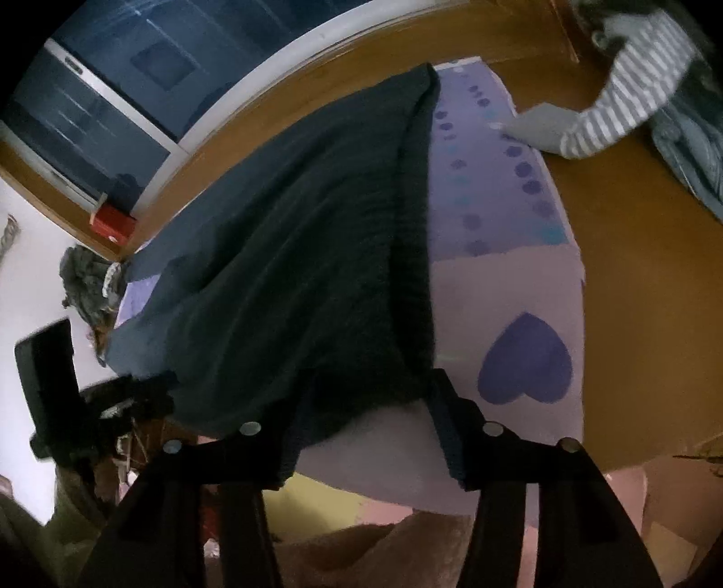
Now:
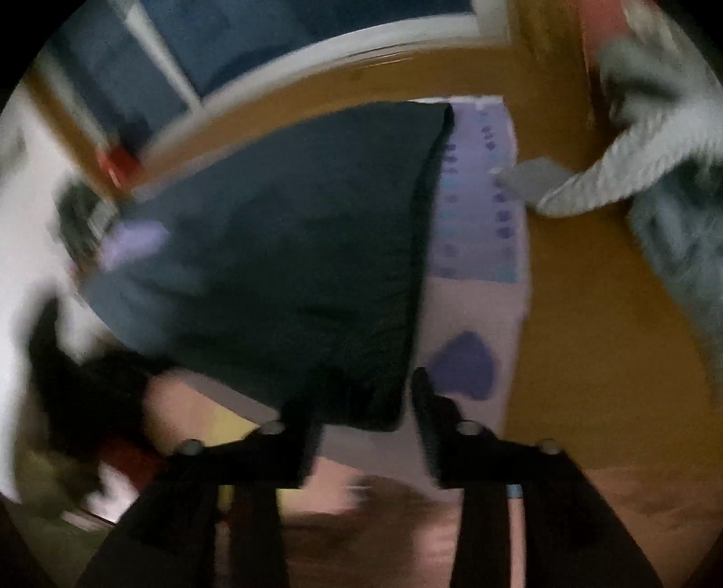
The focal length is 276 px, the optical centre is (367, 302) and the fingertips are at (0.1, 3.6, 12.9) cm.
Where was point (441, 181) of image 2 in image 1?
[441, 148]
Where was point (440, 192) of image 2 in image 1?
[443, 159]
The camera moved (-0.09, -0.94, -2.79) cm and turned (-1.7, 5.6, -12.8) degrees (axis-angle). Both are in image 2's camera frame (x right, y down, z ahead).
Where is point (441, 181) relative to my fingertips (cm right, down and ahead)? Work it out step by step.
Match in image 1: (441, 148)
Lens distortion: too large to triangulate
Estimated depth ≈ 21.8 cm
Right of the camera ≈ 6.5 cm
Down from the camera ≈ -10.6 cm
Offset = (right, down, depth) - fingertips = (6.5, -10.6, 21.8) - (0.1, 3.6, 12.9) = (6.4, -14.2, 8.9) cm
Is that point where the fingertips would close? no
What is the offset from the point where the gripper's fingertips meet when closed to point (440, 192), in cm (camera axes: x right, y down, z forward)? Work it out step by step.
Match in image 1: (443, 159)
Lens distortion: too large to triangulate
Estimated depth ≈ 21.5 cm
Right of the camera ≈ 6.2 cm
Down from the camera ≈ -9.4 cm
Offset = (right, down, depth) - fingertips = (6.2, -9.4, 21.5) - (0.1, 3.6, 12.9) = (6.1, -13.0, 8.6) cm
Is that point where the fingertips would close? no
